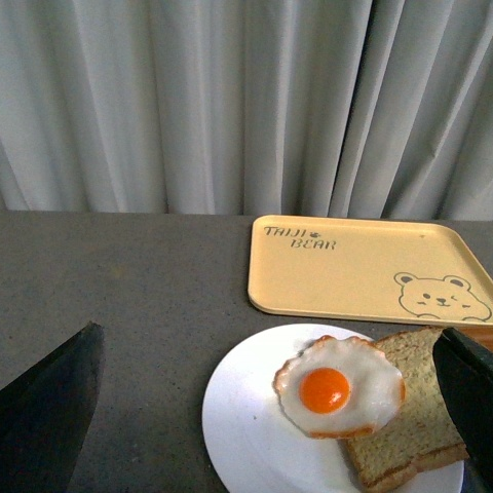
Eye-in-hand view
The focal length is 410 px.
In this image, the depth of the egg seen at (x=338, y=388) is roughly 33.0 cm.
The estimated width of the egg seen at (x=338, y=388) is 9.4 cm.
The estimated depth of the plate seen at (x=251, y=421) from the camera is 35.2 cm.
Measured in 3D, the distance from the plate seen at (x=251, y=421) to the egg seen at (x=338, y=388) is 8.1 cm.
